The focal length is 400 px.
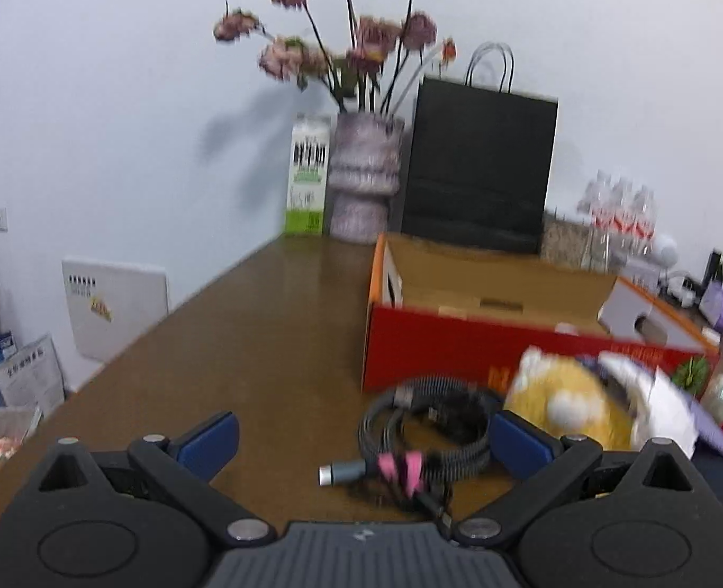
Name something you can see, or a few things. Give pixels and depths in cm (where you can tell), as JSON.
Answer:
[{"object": "coiled cable", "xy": [427, 434]}, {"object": "yellow plush", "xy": [559, 402], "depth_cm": 17.4}, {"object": "brown desk", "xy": [263, 333], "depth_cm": 35.9}]

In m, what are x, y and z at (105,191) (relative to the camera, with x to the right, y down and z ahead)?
(-0.692, -0.287, 0.885)

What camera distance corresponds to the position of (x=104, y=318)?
3.307ft

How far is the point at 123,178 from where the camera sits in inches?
34.20

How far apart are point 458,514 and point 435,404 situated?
78 mm

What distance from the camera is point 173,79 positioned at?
0.773 meters

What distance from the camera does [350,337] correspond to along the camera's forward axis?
1.213ft

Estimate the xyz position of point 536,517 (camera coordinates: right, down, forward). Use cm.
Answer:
(3.3, 4.2, 6.1)

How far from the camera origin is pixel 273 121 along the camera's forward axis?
0.787 m

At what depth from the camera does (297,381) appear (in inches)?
11.52

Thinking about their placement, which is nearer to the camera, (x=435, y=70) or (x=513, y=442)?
(x=513, y=442)

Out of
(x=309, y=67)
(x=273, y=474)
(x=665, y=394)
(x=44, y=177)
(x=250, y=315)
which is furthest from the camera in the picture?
(x=44, y=177)

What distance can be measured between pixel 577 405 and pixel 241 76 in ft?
2.898

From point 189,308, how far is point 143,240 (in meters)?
0.670

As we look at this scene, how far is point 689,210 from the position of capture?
0.701 m

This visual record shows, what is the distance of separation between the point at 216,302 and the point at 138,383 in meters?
0.166

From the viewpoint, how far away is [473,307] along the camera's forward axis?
0.471 metres

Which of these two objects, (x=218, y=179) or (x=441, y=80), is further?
(x=218, y=179)
